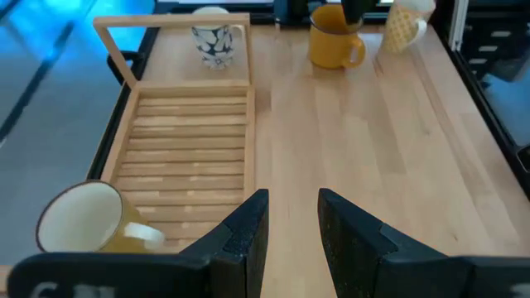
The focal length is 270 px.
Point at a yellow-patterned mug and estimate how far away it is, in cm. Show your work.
Pixel: (411, 32)
Endpoints: (387, 18), (426, 30)
Size in the image = √((426 − 387)² + (30 − 18)²) = 41 px
Real size ≈ 8.7 cm
Depth = focal length × real size ÷ size in the image = 270 × 8.7 ÷ 41 = 57.3 cm
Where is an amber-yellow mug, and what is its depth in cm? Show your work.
Pixel: (334, 40)
Endpoints: (310, 36), (358, 36)
Size in the image = 358 − 310 = 48 px
Real size ≈ 10.1 cm
Depth = focal length × real size ÷ size in the image = 270 × 10.1 ÷ 48 = 56.8 cm
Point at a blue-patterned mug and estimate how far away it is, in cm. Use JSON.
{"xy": [212, 36], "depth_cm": 53.5}
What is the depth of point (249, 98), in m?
0.544
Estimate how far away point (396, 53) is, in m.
0.645
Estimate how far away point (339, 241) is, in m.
0.082
